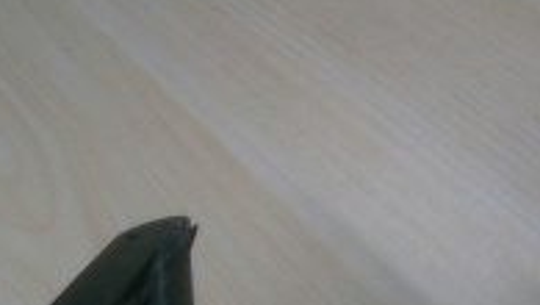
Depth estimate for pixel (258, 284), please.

6 inches

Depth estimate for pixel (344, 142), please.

6 inches

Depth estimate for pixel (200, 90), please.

7 inches

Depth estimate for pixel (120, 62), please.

8 inches

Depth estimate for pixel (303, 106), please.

6 inches

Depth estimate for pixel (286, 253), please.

6 inches

